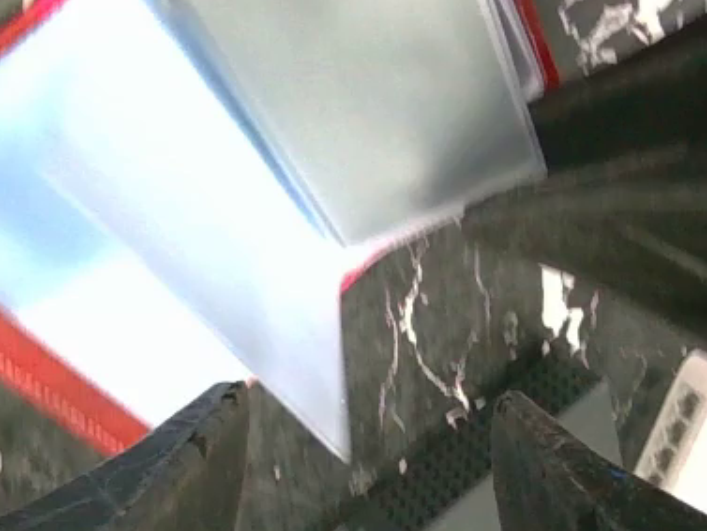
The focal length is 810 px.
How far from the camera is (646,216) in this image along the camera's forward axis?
0.553 ft

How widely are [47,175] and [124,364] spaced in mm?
49

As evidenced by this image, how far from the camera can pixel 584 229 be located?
0.179 m

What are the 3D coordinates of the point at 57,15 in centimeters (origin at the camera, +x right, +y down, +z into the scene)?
(-5.4, -4.5, 15.1)

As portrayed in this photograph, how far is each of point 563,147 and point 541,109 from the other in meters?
0.011

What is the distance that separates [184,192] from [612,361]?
209mm

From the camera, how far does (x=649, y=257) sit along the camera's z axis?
0.181 m

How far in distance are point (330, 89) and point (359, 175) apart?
0.024 m

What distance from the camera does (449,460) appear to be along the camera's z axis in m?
0.272

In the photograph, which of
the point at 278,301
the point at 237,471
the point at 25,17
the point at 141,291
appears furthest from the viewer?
the point at 278,301

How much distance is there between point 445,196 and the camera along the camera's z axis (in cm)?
20.7

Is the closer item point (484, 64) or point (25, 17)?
point (25, 17)

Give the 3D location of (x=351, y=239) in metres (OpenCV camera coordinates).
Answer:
(0.000, -0.006, 0.202)

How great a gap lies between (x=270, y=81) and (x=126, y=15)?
1.23 inches

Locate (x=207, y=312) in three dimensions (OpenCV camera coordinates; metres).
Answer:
(-0.034, 0.011, 0.188)

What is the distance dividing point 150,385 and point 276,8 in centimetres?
9.0

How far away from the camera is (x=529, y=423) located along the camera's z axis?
0.119 meters

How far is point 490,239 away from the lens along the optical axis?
19.2 cm

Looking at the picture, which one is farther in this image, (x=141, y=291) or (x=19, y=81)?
(x=141, y=291)

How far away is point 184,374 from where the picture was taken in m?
0.193

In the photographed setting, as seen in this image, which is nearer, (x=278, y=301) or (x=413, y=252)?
(x=278, y=301)

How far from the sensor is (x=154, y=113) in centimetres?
16.4

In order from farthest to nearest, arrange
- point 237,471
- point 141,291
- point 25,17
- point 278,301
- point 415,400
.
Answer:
point 415,400 → point 278,301 → point 141,291 → point 25,17 → point 237,471
